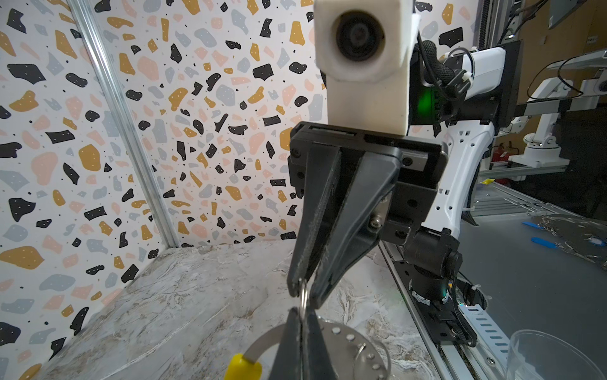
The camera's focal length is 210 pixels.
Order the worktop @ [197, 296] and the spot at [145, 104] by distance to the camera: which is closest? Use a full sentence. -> Between the worktop @ [197, 296] and the spot at [145, 104], the one more in the foreground is the worktop @ [197, 296].
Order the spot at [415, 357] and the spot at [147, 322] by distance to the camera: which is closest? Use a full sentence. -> Between the spot at [415, 357] and the spot at [147, 322], the one more in the foreground is the spot at [415, 357].
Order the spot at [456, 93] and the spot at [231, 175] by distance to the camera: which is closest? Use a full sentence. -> Between the spot at [456, 93] and the spot at [231, 175], the one more in the foreground is the spot at [456, 93].
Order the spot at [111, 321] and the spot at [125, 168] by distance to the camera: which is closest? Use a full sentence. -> Between the spot at [111, 321] and the spot at [125, 168], the one more in the foreground is the spot at [111, 321].
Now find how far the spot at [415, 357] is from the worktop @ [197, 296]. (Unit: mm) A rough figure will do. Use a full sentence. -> Measured point to point, the worktop @ [197, 296] and the spot at [415, 357] are 478 millimeters apart.
